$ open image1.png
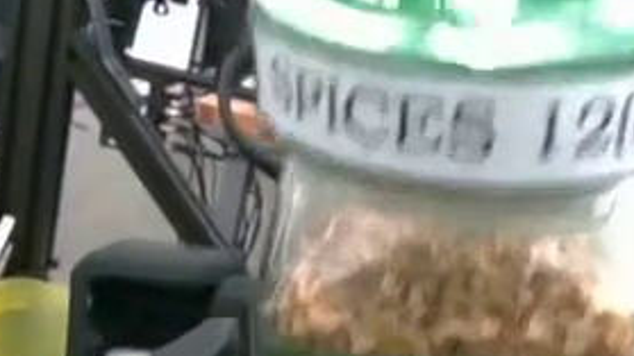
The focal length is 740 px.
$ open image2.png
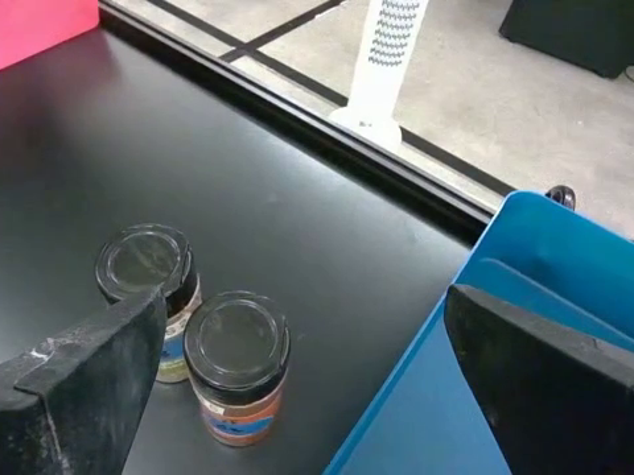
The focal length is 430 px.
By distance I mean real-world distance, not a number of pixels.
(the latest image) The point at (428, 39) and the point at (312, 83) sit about 0.77m from each other.
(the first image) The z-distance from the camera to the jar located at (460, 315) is 0.08m.
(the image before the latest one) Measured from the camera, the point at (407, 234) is 0.08m away.
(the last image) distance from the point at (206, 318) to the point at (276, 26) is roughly 2.26m
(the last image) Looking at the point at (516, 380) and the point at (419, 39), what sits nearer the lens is the point at (516, 380).
